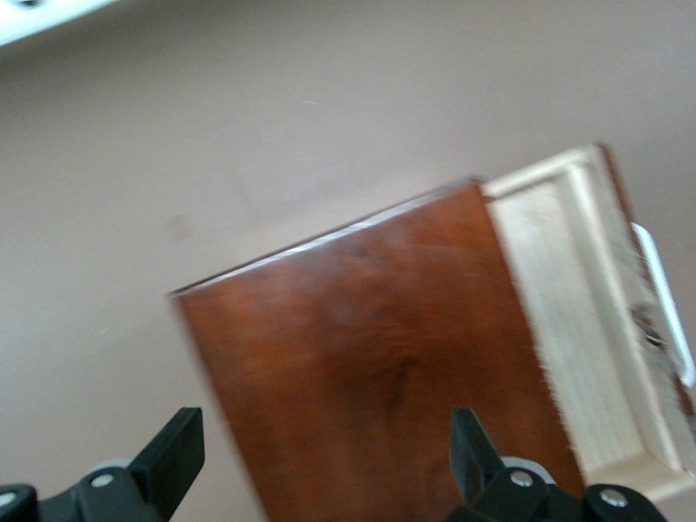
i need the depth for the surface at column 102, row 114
0.520 m
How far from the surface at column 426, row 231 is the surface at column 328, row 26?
0.333 m
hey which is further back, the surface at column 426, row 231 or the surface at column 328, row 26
The surface at column 328, row 26
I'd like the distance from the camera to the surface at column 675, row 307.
0.535 m
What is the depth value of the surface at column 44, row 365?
0.550 m
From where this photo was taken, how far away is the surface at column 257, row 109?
0.517 m
